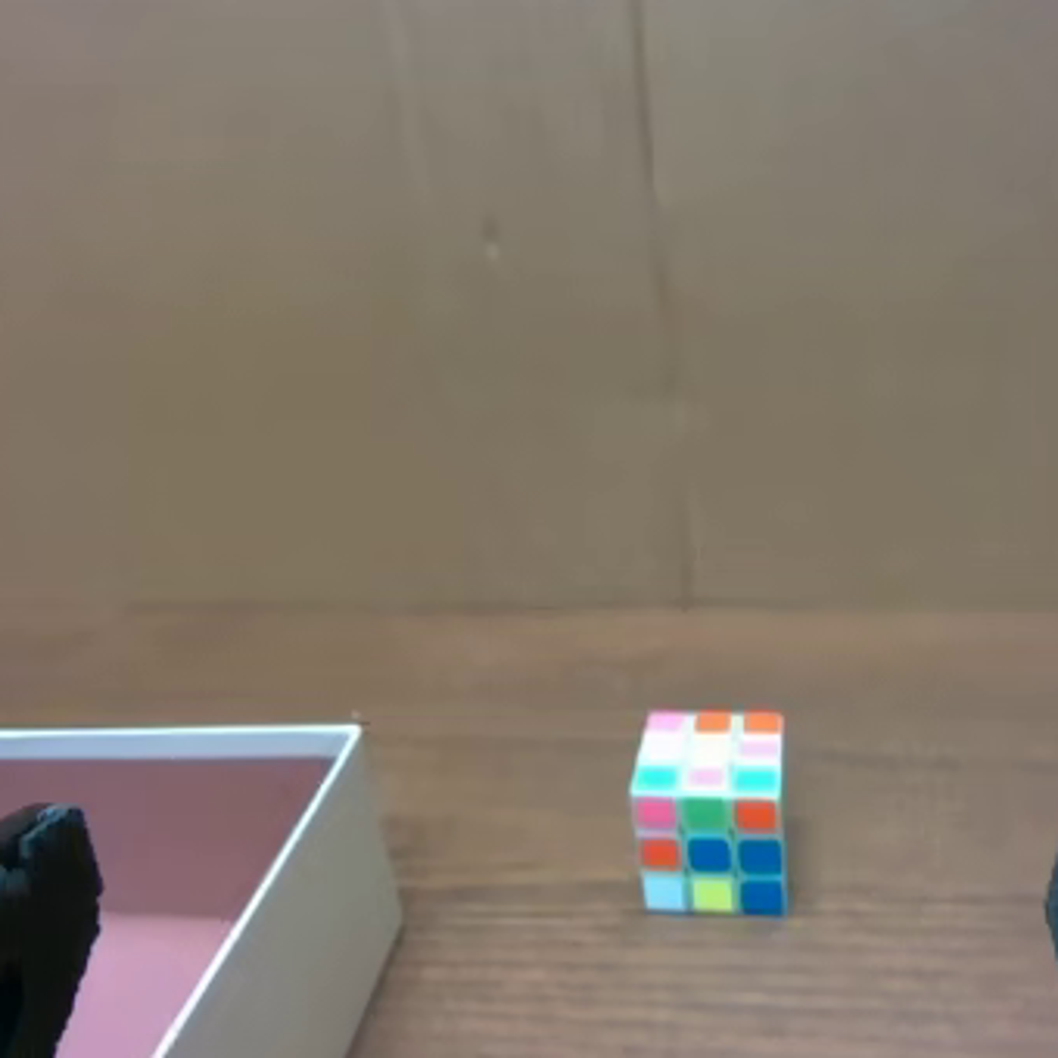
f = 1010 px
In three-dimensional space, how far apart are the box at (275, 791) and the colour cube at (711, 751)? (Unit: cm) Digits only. 16.9
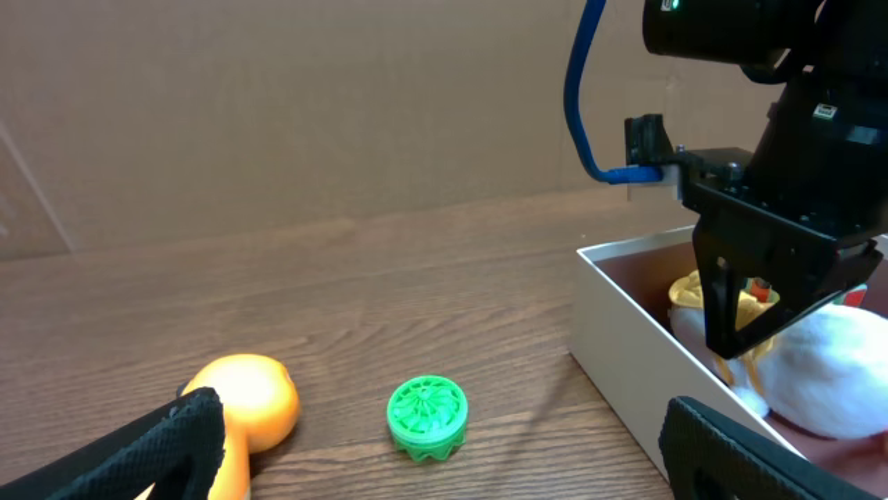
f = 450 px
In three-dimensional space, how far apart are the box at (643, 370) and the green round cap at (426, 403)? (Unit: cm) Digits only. 13.0
